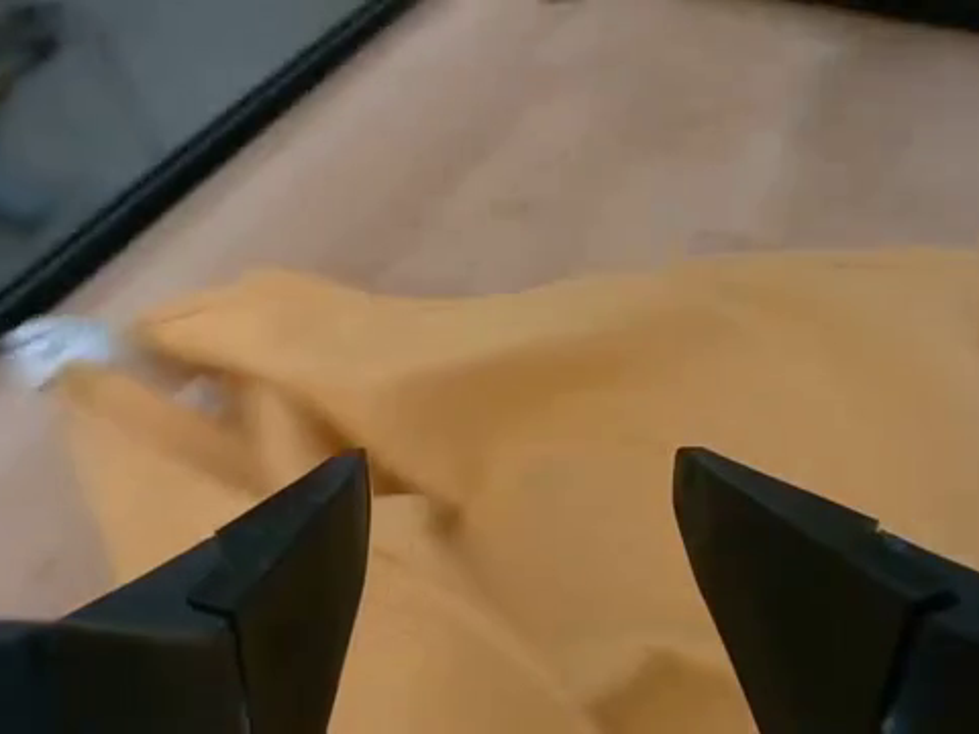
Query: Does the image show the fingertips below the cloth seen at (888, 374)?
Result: yes
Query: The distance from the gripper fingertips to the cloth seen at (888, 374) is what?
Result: 0.299 m
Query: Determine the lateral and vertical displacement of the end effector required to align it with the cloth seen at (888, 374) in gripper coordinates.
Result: right 0.203 m, down 0.057 m
